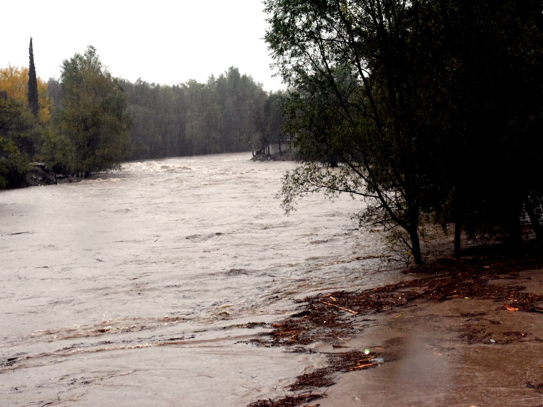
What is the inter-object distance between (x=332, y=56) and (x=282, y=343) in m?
7.65

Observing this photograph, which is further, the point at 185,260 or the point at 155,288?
the point at 185,260

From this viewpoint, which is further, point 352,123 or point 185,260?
point 185,260

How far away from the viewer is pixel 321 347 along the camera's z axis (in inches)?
313

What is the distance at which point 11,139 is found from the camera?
44656mm

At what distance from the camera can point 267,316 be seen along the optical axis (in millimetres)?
10274

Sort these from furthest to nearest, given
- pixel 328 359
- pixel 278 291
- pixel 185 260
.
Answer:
pixel 185 260
pixel 278 291
pixel 328 359

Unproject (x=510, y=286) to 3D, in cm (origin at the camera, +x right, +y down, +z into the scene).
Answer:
(417, 144, 1021)

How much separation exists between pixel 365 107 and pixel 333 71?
120cm

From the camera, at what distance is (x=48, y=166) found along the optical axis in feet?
186

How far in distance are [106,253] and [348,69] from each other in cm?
993

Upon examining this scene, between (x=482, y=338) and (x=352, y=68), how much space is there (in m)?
7.94

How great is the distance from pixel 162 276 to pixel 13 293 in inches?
136

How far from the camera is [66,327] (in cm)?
1048

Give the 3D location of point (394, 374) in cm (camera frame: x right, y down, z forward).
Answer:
(136, 189, 646)

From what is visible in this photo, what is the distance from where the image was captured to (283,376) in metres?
6.94

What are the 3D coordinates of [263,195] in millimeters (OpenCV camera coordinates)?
(-492, -454, 34849)

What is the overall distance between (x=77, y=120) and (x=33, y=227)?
35286 mm

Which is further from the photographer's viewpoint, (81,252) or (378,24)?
(81,252)

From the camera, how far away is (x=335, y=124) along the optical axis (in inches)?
538

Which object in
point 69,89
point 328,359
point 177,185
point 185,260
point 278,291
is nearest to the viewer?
point 328,359

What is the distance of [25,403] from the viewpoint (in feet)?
22.3

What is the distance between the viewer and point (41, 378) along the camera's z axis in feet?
24.9
